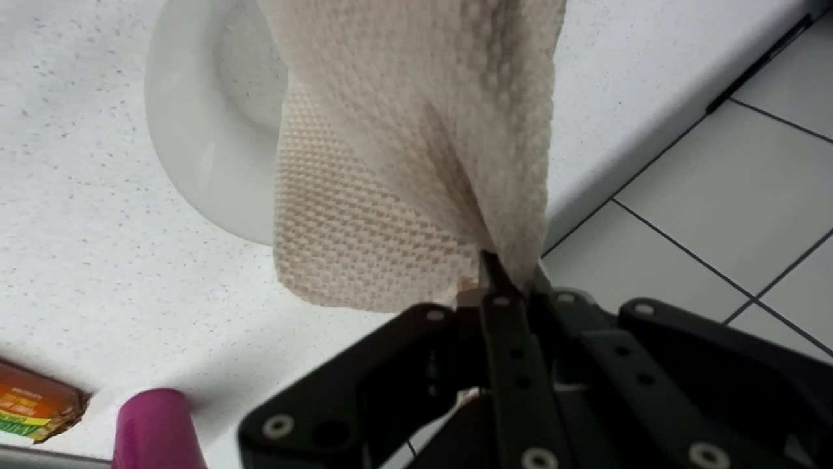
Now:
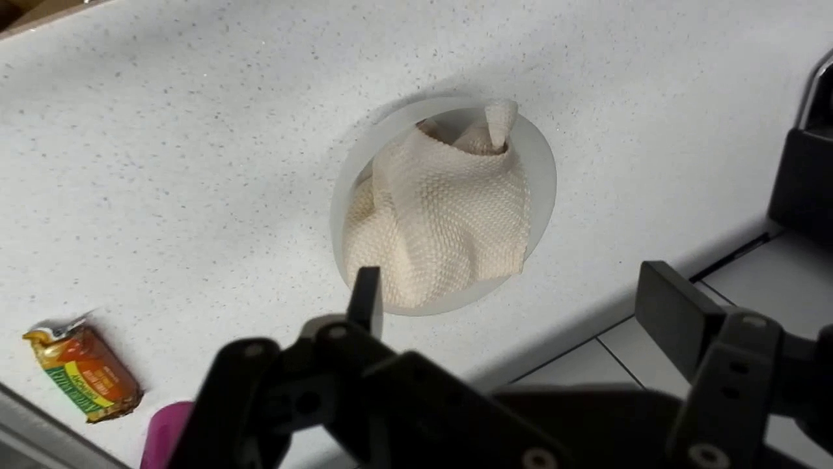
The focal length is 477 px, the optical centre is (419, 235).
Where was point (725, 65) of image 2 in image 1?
out of view
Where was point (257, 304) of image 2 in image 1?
[170, 272]
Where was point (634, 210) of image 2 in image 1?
[622, 28]
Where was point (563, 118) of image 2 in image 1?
out of view
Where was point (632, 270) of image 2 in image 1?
[638, 108]
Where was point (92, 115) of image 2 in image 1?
out of view
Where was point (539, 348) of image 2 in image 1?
[546, 229]
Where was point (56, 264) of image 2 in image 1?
out of view
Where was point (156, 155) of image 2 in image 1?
out of view
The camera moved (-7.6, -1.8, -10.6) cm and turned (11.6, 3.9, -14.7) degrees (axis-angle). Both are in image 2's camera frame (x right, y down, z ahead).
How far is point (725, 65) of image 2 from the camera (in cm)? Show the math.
Match in image 1: out of view, so can't triangulate
Depth by eye ≈ 51.4 cm
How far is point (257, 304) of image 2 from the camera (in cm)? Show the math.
Match in image 1: (170, 272)
Lens distortion: small
Without the rotation = (170, 272) rotated by (-11.6, -3.9, 14.7) degrees = (107, 300)
Parallax in x = 107 − 257 = -150 px
Pixels from centre = 107 − 419 = -312 px
Depth = (focal length × move right − pixels from centre × move ahead) ÷ parallax = (477 × (-7.6) − (-312) × (-10.6)) ÷ (-150) = (-3625.2 − 3307.2) ÷ (-150) = -6932.4 ÷ (-150) = 46.2 cm
